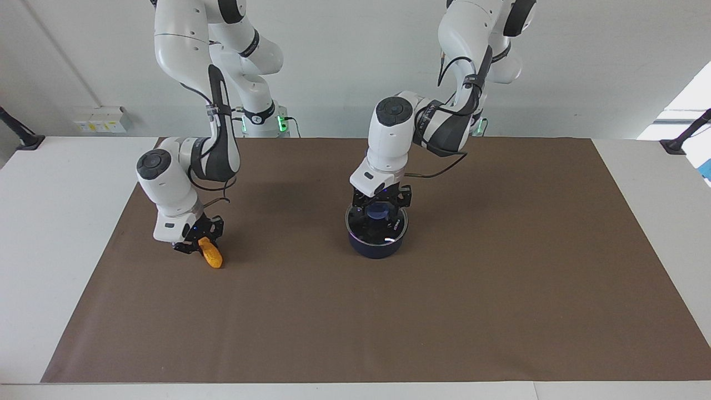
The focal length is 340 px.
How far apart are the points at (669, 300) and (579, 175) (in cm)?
43.7
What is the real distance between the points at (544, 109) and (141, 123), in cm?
231.7
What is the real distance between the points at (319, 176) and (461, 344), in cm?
64.8
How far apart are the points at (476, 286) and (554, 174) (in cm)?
52.6
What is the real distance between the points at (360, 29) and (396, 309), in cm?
126.5
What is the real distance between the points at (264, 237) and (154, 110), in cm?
139.1
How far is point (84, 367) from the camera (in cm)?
78.7
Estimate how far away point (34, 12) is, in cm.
146.6
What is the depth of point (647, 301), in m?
0.90
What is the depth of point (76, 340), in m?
0.82
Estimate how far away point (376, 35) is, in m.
1.59
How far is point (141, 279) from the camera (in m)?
0.92
